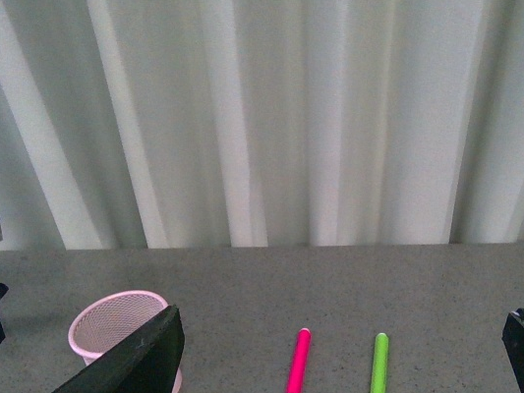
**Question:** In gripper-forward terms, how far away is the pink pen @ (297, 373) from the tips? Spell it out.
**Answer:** eight inches

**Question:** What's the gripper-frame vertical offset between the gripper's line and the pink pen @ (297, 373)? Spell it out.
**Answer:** down by eleven inches

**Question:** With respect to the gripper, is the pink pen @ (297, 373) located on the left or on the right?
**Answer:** left

